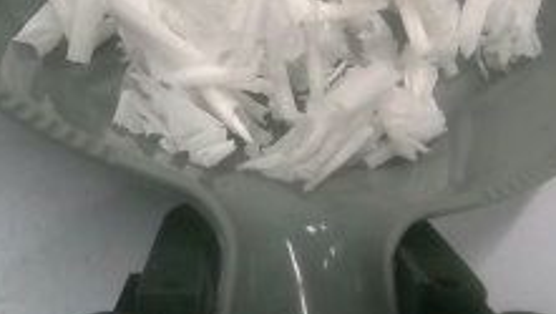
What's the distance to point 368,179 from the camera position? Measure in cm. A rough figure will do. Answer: 10
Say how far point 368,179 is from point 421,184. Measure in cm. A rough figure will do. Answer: 1
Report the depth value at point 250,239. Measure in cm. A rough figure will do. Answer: 9
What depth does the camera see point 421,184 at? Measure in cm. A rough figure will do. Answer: 10
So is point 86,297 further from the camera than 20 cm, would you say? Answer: no
